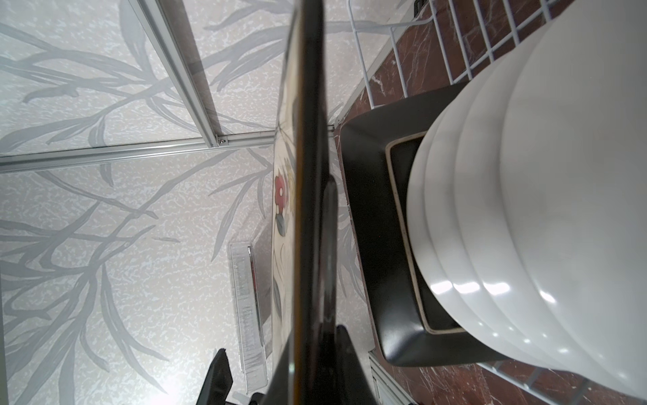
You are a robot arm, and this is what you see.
**Estimate how far from the lens pixel (x=454, y=17) is. Give it in centimeters. No need to be exact.**
30

**Need to know if pixel (x=187, y=40) is further from the camera than pixel (x=412, y=155). Return a boolean.**
true

**What's the z-distance of pixel (x=475, y=104) from the camera? Give it in centimeters. No need to be exact.**
13

**Compute the depth of pixel (x=437, y=130) in camera coordinates. Give it in centimeters. No need to be exact.**
16

**Compare the depth of pixel (x=191, y=171) and pixel (x=515, y=314). Which is farther?**
pixel (x=191, y=171)

